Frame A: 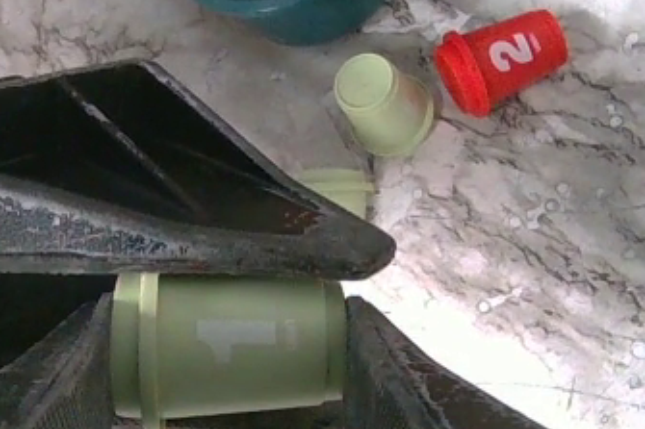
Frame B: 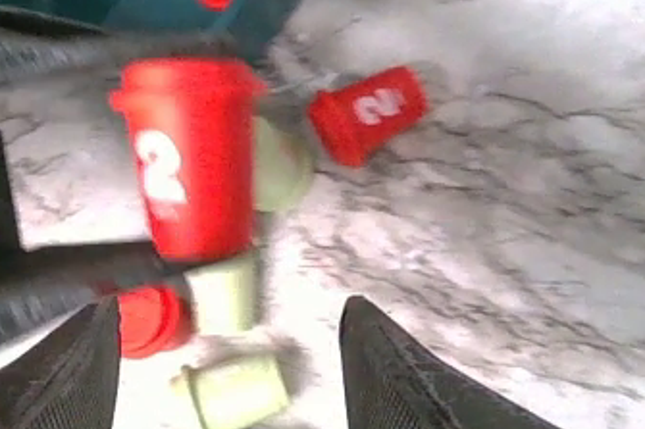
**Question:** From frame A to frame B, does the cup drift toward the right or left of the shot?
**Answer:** left

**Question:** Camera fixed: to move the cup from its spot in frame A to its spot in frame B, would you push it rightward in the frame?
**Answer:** no

